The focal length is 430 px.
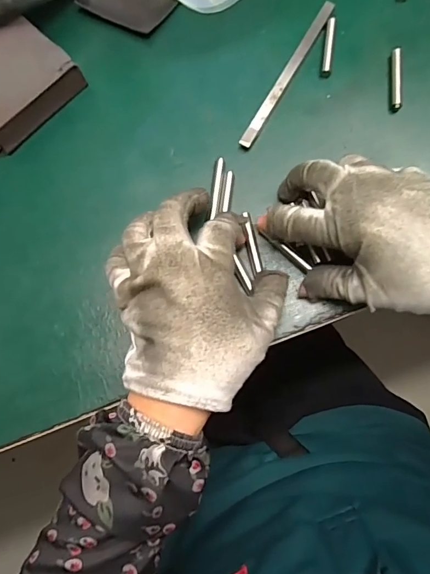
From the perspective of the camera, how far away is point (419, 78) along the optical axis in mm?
317

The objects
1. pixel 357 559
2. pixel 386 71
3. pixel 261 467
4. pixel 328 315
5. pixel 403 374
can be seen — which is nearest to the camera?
pixel 357 559

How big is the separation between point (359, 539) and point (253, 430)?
0.737 feet

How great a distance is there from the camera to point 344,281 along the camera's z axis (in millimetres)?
260

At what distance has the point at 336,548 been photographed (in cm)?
22.9

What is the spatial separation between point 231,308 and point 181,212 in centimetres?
6.5

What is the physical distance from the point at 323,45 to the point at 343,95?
4.5 cm

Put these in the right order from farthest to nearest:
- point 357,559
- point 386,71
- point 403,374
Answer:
point 403,374 → point 386,71 → point 357,559

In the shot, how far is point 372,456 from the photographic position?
1.205ft

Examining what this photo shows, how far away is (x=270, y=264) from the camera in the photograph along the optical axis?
296 millimetres

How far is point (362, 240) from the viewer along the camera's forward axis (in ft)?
0.76

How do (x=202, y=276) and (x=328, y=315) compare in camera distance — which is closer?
(x=202, y=276)

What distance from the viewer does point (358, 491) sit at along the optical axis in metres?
0.28

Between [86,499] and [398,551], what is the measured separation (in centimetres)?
16.7

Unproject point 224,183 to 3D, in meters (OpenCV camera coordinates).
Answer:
(0.008, -0.075, 0.306)

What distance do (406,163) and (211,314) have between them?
0.612ft

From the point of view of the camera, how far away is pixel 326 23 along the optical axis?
323 mm

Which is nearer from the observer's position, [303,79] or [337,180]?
[337,180]

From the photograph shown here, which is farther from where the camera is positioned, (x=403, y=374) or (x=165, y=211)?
(x=403, y=374)

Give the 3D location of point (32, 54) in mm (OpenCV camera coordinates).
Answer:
(-133, -172, 318)

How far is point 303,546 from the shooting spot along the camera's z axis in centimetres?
23.5

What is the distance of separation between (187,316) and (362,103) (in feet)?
0.70

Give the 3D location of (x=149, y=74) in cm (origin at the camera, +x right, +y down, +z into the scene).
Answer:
(-5.0, -16.7, 33.6)
